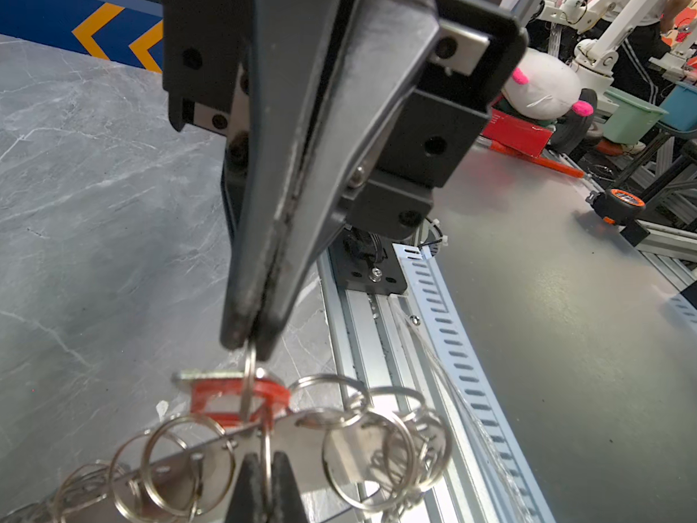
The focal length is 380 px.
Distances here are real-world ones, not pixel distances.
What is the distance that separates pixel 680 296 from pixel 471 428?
446 mm

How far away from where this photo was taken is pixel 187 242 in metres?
0.310

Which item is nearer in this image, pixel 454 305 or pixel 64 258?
pixel 64 258

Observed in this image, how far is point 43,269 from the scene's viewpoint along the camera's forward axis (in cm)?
23.6

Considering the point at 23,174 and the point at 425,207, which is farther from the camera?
the point at 23,174

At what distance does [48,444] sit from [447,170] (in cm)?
22.9

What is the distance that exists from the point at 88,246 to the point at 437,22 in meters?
0.283

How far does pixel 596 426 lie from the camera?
0.365 meters

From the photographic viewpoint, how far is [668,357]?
483 millimetres

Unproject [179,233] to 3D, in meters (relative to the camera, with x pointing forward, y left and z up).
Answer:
(0.313, 0.150, 0.023)

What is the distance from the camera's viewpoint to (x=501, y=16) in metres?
0.116

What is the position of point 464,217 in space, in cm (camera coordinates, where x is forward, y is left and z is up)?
(52.9, -14.0, 5.3)

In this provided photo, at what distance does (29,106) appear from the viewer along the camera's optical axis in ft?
1.124

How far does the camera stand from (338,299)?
1.120 feet

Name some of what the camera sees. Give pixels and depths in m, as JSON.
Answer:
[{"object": "white plush toy", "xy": [541, 84], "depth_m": 0.660}]

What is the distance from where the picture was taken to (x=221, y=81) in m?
0.116

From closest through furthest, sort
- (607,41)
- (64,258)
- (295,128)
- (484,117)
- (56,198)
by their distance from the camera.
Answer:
(295,128) < (484,117) < (64,258) < (56,198) < (607,41)

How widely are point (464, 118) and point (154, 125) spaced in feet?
1.309
